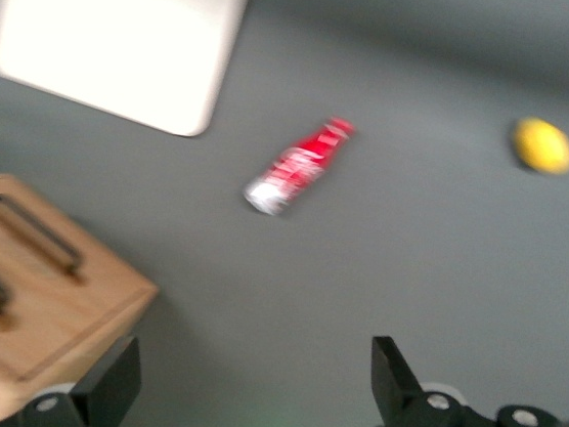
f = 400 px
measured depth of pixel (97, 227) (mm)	683
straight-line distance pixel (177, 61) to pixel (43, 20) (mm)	233
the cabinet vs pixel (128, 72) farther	pixel (128, 72)
